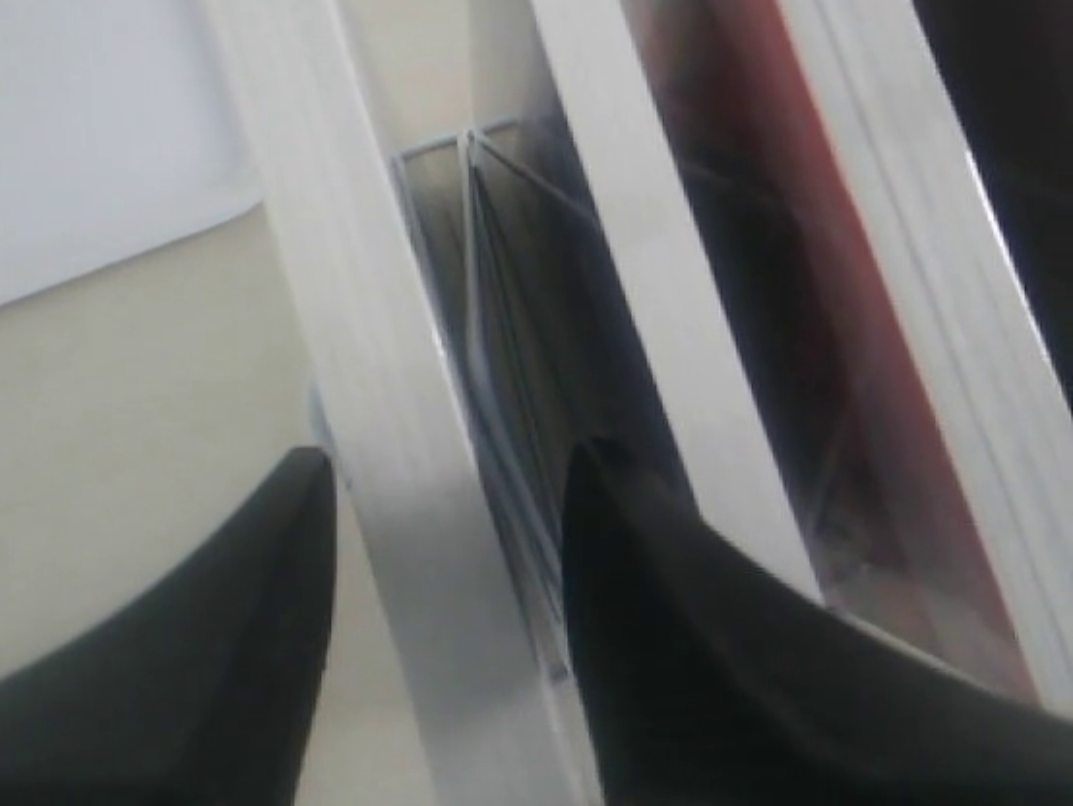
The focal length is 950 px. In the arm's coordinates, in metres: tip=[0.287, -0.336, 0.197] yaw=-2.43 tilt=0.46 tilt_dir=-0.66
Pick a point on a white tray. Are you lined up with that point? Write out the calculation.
White tray: at (37, 126)
Going straight down, the gripper lands at: (464, 552)
Error right in the picture ≈ -0.180 m
Error up in the picture ≈ 0.121 m
Picture right, in the arm's axes = (cos(yaw), sin(yaw)) = (cos(-2.43), sin(-2.43)) = (-0.757, -0.653)
Picture up, in the arm's axes = (-sin(yaw), cos(yaw)) = (0.653, -0.757)
Move = error right × picture right + error up × picture up = -0.180 × (-0.757, -0.653) + 0.121 × (0.653, -0.757) = (0.215, 0.026) m
Target = tip + move = (0.287, -0.336) + (0.215, 0.026) = (0.502, -0.310) m
Distance to move = √(0.215² + 0.026²) = 0.217 m
Lined up (within 0.02 m)? 0.217 ≥ 0.02, so no
